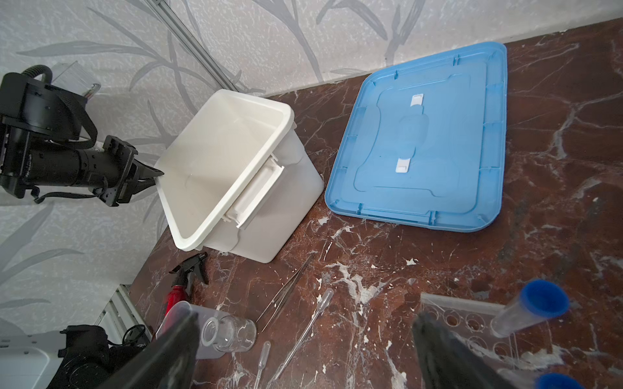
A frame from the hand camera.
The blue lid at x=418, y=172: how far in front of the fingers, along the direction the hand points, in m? 0.261 metres
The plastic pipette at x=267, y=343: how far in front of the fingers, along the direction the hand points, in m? 0.149 metres
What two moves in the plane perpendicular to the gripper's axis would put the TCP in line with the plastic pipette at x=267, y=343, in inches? left by 2.1 inches; down by 10.3 inches
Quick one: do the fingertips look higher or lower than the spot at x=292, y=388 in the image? higher
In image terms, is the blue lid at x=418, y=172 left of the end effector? nope
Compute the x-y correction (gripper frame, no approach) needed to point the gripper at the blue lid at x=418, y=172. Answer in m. right by 0.185 metres; down by 0.037 metres
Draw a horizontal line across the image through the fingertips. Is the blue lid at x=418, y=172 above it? yep
